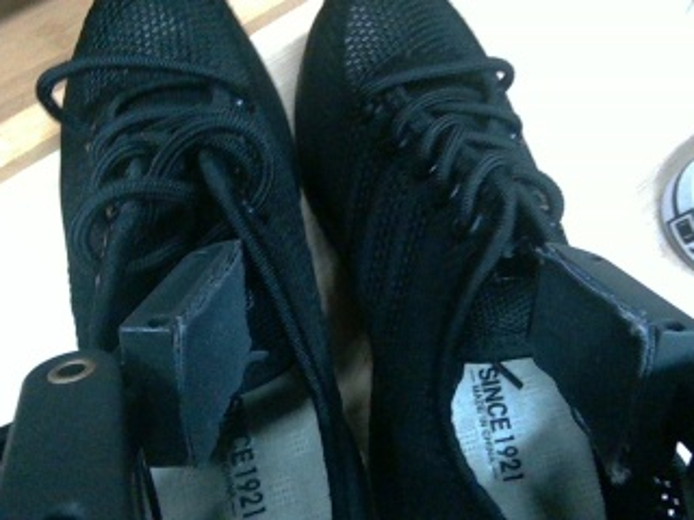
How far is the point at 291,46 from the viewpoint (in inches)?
10.11

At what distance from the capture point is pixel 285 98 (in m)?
0.246

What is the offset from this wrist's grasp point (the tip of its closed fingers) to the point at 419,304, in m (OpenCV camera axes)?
(0.011, 0.005, 0.021)

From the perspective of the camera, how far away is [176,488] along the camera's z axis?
0.162m

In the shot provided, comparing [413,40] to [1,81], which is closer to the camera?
[413,40]

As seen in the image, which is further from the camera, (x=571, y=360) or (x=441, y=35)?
(x=441, y=35)

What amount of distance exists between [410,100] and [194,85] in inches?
2.98

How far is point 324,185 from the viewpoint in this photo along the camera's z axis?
197 mm

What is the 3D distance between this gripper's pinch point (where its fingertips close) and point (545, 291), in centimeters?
3.6

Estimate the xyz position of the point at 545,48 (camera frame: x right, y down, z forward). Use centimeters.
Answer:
(11.5, -12.3, 27.2)

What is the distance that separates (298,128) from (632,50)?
209 mm

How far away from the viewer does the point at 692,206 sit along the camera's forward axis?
0.219m

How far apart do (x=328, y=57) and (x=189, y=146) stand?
0.336ft

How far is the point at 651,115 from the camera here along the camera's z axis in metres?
0.263

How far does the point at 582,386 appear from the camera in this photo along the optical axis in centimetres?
8.6

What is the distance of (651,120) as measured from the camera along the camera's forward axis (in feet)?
0.861

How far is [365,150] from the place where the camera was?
175mm

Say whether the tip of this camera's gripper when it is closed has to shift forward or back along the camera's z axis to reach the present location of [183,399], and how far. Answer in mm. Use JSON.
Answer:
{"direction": "back", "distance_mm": 42}

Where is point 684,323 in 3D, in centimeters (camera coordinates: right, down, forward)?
(5.1, 1.0, 7.1)

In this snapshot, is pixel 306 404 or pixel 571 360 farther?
pixel 306 404

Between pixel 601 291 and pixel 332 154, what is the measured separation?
131 millimetres

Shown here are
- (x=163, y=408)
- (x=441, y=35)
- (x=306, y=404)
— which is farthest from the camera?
(x=441, y=35)

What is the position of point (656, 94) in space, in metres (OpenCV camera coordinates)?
(0.177, -0.095, 0.268)

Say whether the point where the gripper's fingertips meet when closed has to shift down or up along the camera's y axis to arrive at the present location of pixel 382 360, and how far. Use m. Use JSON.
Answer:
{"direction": "down", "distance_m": 0.026}

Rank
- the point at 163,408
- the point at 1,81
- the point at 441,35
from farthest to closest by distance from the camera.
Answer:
the point at 1,81 → the point at 441,35 → the point at 163,408

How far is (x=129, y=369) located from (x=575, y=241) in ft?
0.733

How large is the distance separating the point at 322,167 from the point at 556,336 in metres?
0.130
